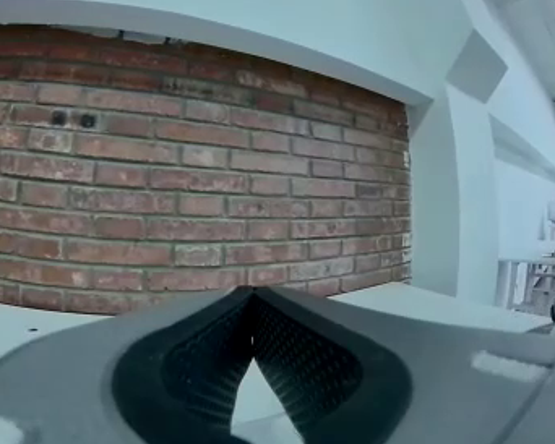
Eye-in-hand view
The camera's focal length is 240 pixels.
depth of pixel [31, 120]
(in cm) Return JSON.
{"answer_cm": 33.9}
Depth of pixel [150, 204] from the viewer (cm)? Return JSON.
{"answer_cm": 48.3}
Please report the distance between the lens and pixel [451, 255]. (in cm) Return JSON.
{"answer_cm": 74.4}
the depth at pixel [91, 302] (cm)? Return JSON.
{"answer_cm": 44.2}
the depth at pixel [124, 136] (cm)? Return JSON.
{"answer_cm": 44.2}
Taking 79 centimetres as the threshold, is pixel [158, 166] beyond it from the camera? Return JSON.
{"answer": false}
